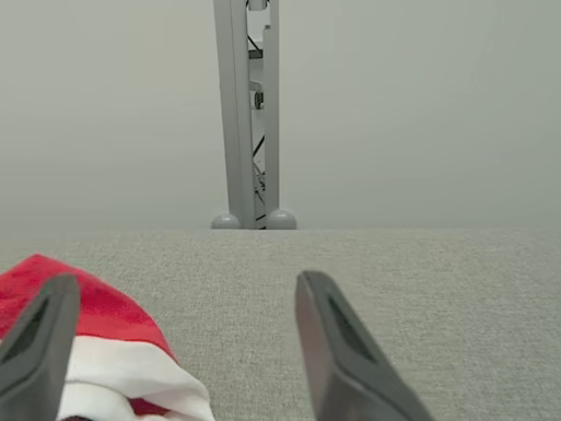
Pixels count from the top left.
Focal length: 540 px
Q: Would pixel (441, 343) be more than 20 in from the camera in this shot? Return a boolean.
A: false
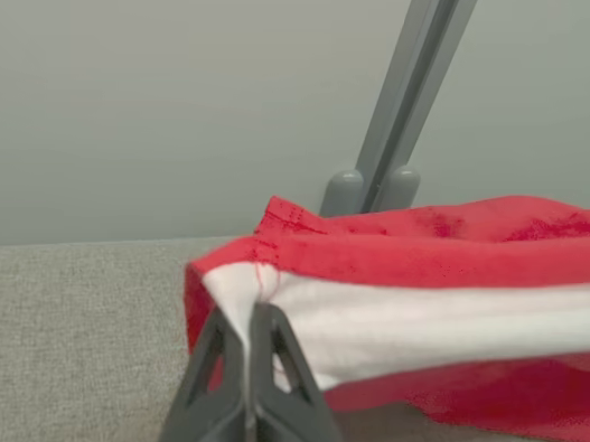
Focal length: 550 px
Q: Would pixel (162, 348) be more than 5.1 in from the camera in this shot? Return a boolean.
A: true
